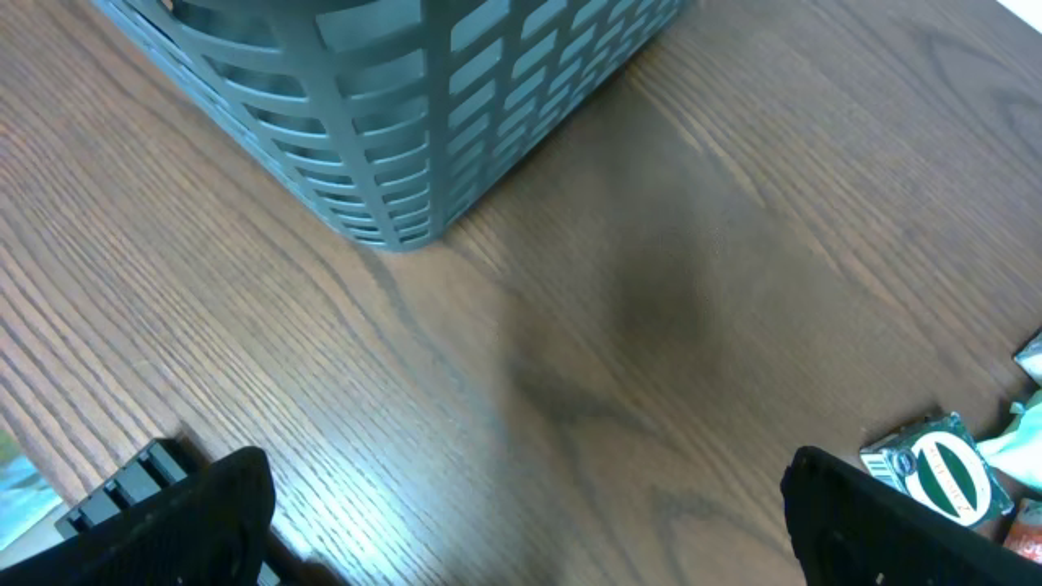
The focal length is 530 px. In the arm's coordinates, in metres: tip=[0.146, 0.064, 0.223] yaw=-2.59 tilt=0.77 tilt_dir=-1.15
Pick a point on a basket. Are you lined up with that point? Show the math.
Basket: at (385, 98)
Where the gripper would land if lowered straight down: (469, 467)
Offset right in the image ≈ -0.039 m
Offset up in the image ≈ 0.113 m
Image right, in the arm's axes = (cos(yaw), sin(yaw)) = (cos(-2.59), sin(-2.59)) = (-0.852, -0.524)
Image up, in the arm's axes = (-sin(yaw), cos(yaw)) = (0.524, -0.852)
Move = offset right × image right + offset up × image up = -0.039 × (-0.852, -0.524) + 0.113 × (0.524, -0.852) = (0.092, -0.076) m
Goal = tip + move = (0.146, 0.064) + (0.092, -0.076) = (0.238, -0.012) m
Distance to move = √(0.092² + (-0.076)²) = 0.119 m
Lined up (within 0.02 m)? 0.119 ≥ 0.02, so no
